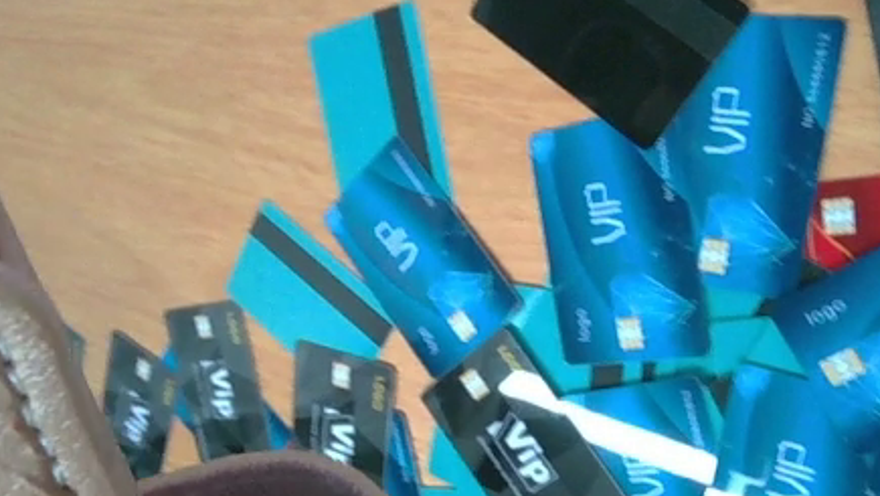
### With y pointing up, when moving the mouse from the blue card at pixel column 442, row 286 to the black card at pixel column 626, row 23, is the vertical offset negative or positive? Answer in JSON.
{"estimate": "positive"}

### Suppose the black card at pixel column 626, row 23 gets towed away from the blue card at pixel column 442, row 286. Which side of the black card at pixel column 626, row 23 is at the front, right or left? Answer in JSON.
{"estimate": "right"}

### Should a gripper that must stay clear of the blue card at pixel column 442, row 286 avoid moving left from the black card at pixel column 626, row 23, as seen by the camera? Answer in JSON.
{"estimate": "yes"}

